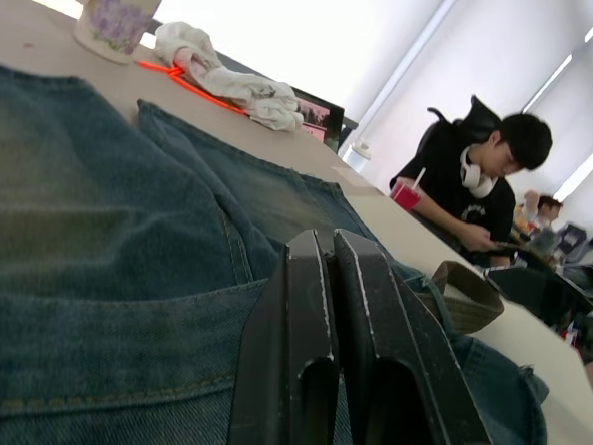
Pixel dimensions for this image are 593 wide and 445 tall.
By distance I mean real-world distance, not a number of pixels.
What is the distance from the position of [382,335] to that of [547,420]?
1.297 feet

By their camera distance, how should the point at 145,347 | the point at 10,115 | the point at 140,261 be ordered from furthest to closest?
the point at 10,115 → the point at 140,261 → the point at 145,347

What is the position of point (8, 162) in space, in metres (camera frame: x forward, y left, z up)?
(0.212, 0.157, 0.033)

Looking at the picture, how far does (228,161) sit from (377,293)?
1.173 feet

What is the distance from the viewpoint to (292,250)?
0.079 meters

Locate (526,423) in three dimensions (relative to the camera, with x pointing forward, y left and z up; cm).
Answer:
(29.0, -17.0, -14.9)

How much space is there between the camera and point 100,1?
0.428m

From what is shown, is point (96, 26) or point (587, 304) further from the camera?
point (96, 26)

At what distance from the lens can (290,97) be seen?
0.671m

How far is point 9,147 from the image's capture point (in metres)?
0.223

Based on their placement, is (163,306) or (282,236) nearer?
(163,306)

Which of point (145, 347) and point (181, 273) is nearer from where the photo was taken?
point (145, 347)

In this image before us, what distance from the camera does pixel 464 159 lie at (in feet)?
4.878

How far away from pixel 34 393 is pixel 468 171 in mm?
1536

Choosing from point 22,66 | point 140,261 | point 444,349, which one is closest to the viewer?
point 444,349

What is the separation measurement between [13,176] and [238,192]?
17.8 centimetres

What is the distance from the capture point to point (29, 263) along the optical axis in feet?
0.532

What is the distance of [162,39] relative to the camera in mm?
606

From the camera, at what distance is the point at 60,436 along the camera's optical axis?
120mm

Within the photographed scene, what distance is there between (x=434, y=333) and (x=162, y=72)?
58.7cm

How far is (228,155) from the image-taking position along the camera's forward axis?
0.423m

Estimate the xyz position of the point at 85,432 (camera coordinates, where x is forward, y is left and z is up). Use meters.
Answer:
(0.124, 0.067, -0.067)

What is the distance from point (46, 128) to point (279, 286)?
0.262m
